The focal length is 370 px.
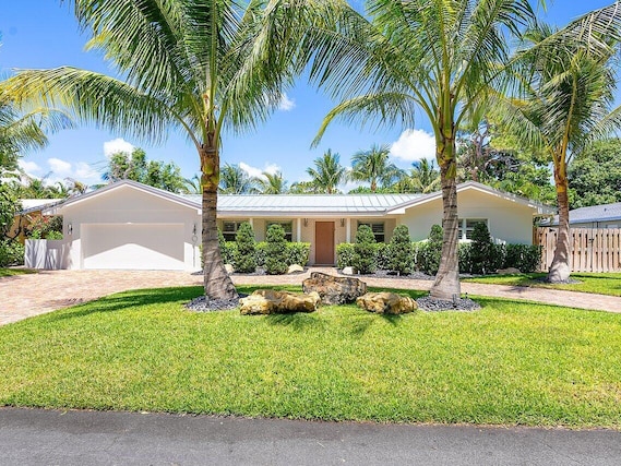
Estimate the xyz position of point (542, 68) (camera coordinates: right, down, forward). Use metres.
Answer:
(4.74, -3.36, 7.57)

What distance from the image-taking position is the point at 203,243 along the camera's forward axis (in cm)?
816

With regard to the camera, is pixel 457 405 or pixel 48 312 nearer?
pixel 457 405

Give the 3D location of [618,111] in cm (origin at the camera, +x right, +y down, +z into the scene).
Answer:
(939, -370, 1136)

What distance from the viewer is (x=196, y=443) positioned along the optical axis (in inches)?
125

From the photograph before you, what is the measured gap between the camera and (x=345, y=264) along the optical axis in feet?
52.7

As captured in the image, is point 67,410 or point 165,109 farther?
point 165,109

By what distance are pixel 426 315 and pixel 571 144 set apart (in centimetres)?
918

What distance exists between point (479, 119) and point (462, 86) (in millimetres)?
2100

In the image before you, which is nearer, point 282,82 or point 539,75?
point 282,82

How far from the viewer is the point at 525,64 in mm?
7586

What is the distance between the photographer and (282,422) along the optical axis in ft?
11.5

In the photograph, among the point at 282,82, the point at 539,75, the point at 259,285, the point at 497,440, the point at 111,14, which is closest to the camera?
the point at 497,440

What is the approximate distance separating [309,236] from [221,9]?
12.8 metres

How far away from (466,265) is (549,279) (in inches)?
129

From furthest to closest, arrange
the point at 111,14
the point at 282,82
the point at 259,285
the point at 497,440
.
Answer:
the point at 259,285 > the point at 282,82 > the point at 111,14 > the point at 497,440

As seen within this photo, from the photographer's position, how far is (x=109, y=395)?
3.96 metres

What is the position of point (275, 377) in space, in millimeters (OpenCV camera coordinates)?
(-422, 1733, 4416)

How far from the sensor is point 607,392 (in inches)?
161

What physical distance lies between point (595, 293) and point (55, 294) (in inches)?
622

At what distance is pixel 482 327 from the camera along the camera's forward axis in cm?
639

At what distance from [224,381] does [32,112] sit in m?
15.3

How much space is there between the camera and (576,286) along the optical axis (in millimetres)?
11726
